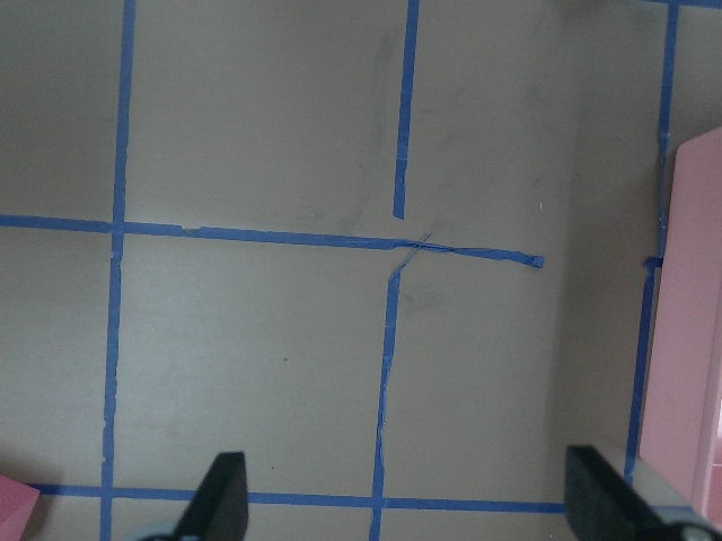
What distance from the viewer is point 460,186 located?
466 millimetres

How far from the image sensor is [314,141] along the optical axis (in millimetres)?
457

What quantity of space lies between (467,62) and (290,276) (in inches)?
9.63

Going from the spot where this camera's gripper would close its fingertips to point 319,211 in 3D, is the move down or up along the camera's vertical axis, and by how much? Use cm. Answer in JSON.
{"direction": "up", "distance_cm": 11.2}

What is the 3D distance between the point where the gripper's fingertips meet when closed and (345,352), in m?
0.310

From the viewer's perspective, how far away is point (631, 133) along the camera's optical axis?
1.549 feet

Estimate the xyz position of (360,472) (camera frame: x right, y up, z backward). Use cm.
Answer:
(-0.2, -18.2, -47.6)

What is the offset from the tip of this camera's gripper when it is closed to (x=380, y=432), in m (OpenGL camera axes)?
(0.004, -0.087, -0.315)

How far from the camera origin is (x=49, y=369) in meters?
0.456

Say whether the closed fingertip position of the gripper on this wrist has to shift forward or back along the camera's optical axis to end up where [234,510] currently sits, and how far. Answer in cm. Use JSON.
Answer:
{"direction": "back", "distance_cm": 2.9}

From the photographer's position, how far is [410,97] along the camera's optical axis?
459 millimetres

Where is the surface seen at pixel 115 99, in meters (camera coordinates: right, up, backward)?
(-0.211, 0.148, -0.446)

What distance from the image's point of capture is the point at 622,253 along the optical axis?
0.478 metres

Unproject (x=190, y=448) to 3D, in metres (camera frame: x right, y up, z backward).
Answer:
(-0.154, -0.157, -0.466)

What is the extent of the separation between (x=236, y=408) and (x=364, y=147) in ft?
0.848

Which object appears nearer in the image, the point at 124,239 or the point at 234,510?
the point at 234,510

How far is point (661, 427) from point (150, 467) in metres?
0.452

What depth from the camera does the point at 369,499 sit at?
1.568 feet

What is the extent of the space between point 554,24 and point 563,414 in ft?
1.156

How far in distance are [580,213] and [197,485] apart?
42.2 cm

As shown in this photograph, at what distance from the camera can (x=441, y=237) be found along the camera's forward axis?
468 mm

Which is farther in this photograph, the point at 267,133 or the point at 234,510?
the point at 267,133

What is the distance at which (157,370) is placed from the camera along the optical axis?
0.461m

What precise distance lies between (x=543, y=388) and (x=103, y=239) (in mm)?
414
